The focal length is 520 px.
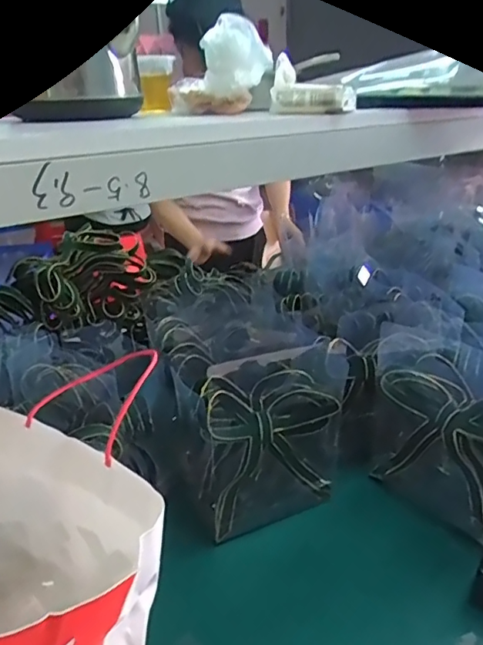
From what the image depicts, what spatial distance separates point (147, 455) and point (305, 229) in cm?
105.5

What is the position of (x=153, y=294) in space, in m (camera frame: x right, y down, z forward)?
(-0.178, -0.056, 1.062)

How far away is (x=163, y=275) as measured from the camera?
1.097m

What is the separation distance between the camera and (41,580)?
544 mm

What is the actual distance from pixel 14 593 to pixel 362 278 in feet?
2.243

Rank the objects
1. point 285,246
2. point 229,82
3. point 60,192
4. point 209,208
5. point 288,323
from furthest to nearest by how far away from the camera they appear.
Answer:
point 209,208, point 285,246, point 288,323, point 229,82, point 60,192

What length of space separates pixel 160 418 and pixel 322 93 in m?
0.452

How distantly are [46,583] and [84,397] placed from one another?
223 millimetres

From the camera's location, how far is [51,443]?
0.481 metres

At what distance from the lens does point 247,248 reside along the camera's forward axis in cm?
166.9

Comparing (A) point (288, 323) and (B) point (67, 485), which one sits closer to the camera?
(B) point (67, 485)

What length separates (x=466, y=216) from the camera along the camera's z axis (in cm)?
138.8

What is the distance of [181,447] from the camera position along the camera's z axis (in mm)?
718

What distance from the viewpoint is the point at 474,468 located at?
0.644m

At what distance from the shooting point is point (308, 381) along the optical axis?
2.206 ft

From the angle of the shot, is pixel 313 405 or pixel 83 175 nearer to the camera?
pixel 83 175

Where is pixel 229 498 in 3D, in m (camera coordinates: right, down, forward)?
(-0.015, 0.216, 0.643)

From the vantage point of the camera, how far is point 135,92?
55.2cm

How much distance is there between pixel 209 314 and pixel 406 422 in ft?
1.466

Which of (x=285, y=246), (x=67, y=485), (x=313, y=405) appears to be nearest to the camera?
(x=67, y=485)

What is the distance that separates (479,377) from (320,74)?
45.2cm

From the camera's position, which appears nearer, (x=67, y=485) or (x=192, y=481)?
(x=67, y=485)

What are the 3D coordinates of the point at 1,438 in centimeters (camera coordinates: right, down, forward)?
(-23.2, 11.2, 50.6)
